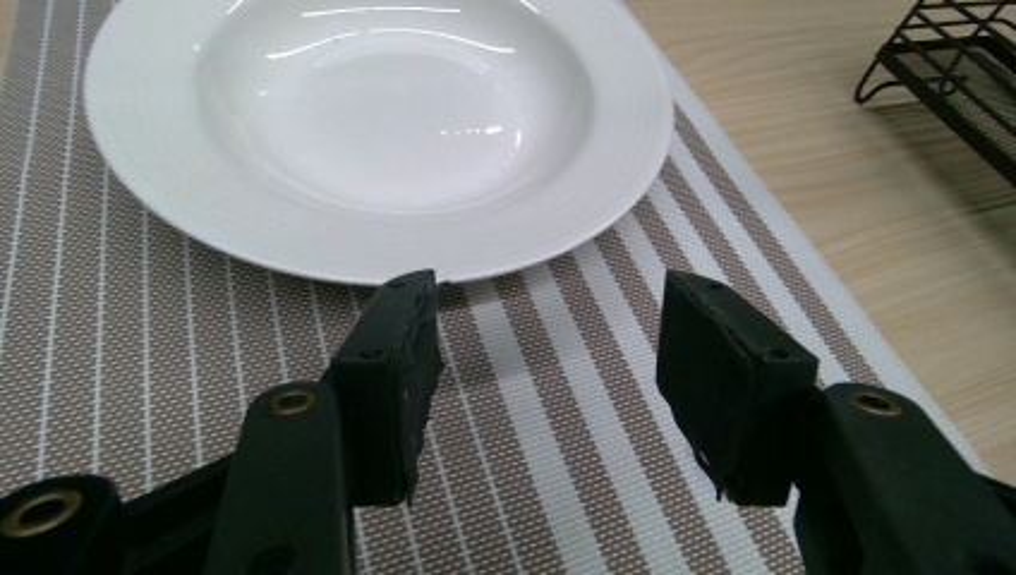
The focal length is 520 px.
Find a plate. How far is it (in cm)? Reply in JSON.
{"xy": [370, 118], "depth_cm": 21.9}
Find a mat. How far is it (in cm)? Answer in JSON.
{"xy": [144, 360], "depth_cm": 15.7}
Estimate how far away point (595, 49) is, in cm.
22.6
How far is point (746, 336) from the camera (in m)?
0.08
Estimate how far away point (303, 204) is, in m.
0.17
